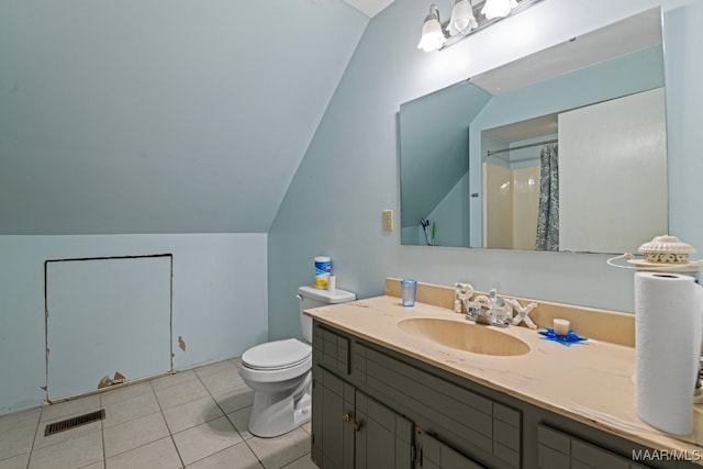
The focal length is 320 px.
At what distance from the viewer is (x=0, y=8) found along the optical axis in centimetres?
130

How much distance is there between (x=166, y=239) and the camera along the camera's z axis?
2605 millimetres

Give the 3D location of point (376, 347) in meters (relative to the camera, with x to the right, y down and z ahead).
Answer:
(0.09, 0.40, 1.15)

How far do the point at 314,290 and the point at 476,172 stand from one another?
4.16 ft

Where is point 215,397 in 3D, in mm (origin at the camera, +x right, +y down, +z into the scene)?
(-950, 1138, 2266)

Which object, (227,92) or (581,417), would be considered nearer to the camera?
(581,417)

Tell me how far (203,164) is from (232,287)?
118 centimetres

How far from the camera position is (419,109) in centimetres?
167

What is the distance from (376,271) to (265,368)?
811 mm

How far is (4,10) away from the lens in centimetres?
131

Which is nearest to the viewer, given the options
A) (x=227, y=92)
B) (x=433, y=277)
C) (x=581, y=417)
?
(x=581, y=417)

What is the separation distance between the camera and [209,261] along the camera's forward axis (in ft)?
9.22

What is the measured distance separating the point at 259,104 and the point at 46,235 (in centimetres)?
168

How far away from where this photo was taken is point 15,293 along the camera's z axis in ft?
6.81

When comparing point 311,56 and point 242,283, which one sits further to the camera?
point 242,283

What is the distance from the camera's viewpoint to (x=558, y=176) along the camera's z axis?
1.17m

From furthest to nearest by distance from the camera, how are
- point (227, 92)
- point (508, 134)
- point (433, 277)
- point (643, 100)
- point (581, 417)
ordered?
point (227, 92) > point (433, 277) > point (508, 134) > point (643, 100) > point (581, 417)

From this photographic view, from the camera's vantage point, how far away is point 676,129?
0.95 meters

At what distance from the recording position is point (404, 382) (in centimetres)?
104

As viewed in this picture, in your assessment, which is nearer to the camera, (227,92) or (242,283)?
(227,92)

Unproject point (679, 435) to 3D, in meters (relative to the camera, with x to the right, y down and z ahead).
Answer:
(0.57, 0.35, 0.57)

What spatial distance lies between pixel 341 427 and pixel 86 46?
2.05 meters

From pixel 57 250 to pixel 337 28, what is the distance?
2.36 m
